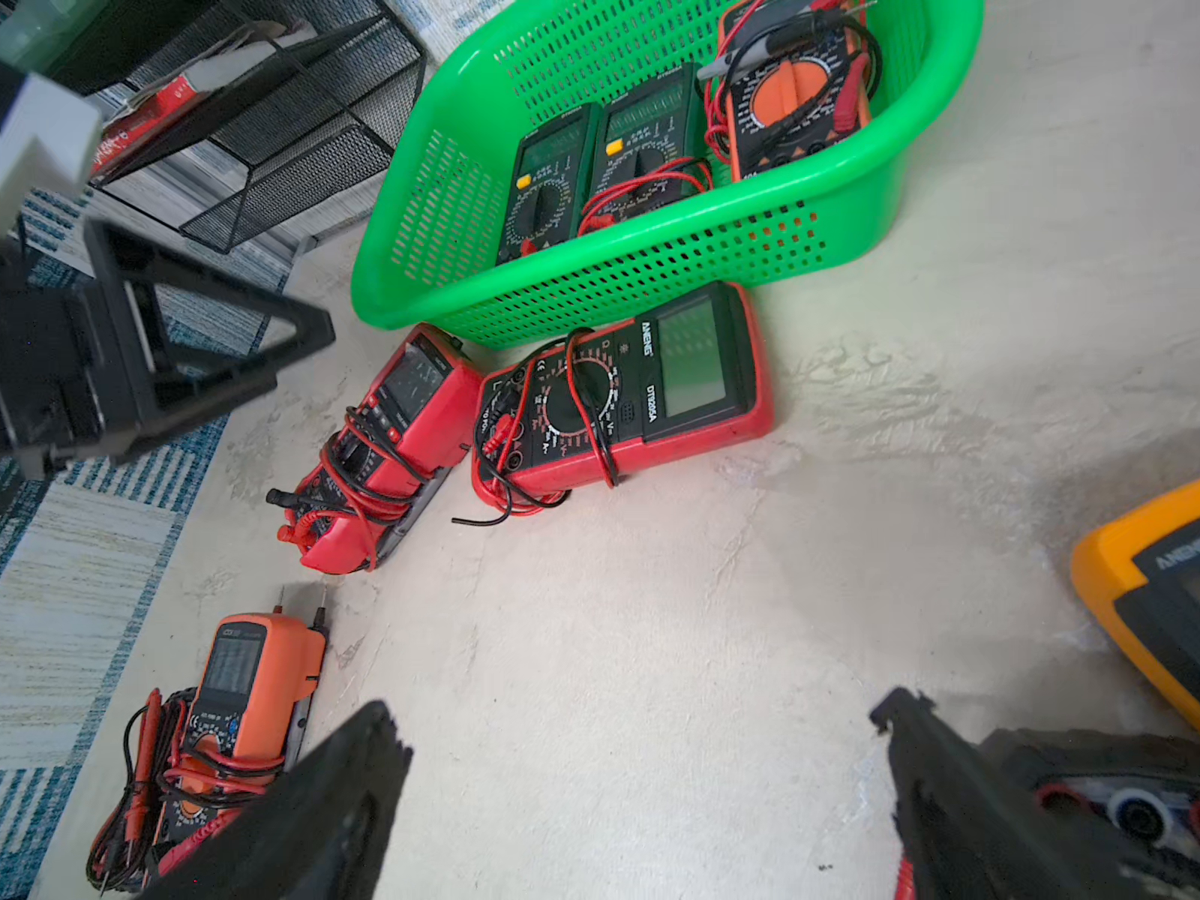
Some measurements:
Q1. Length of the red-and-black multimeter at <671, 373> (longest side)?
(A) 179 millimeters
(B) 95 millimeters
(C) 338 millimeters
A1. A

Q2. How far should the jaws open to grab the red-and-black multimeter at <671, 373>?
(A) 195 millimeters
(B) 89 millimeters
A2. B

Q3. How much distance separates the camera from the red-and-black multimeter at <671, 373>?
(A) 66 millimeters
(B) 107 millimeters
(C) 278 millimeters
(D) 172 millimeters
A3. C

